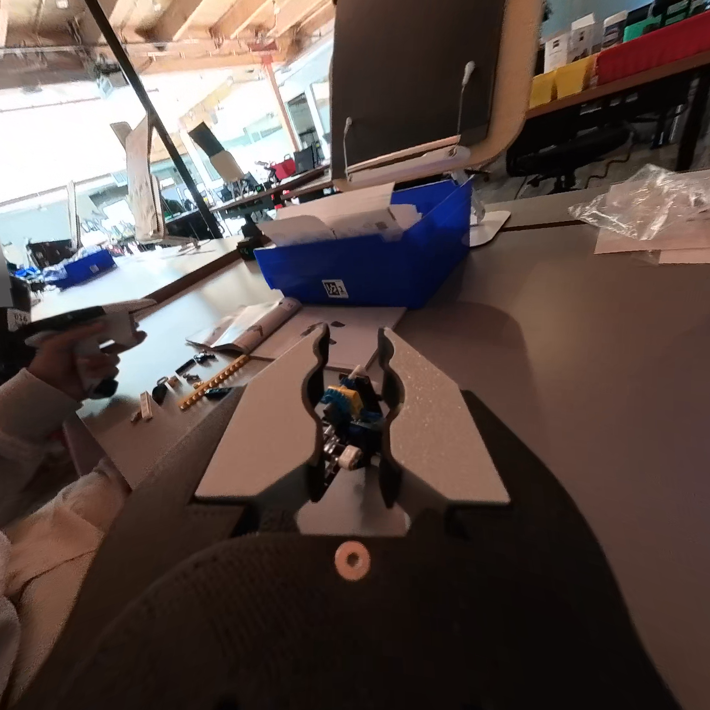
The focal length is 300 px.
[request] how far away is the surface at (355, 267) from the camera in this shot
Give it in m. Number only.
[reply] 0.385
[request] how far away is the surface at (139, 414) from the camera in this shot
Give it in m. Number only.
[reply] 0.373
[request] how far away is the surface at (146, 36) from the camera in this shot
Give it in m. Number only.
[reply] 4.777
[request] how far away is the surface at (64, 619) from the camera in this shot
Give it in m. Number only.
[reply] 0.203
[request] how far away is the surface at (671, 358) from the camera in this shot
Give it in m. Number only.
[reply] 0.215
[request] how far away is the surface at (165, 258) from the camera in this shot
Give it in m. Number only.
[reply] 1.367
